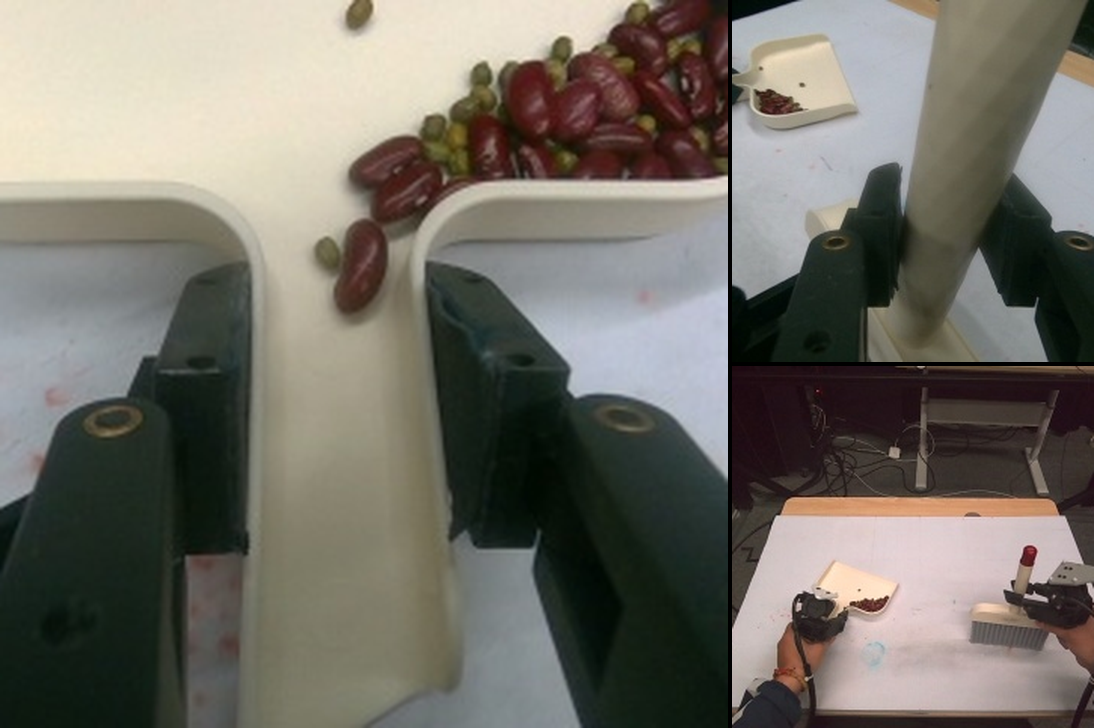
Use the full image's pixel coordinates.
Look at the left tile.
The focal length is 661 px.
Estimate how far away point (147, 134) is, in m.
0.116
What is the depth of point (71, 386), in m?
0.111
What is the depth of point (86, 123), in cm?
11.7
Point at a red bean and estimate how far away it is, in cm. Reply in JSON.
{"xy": [362, 265], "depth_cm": 10.2}
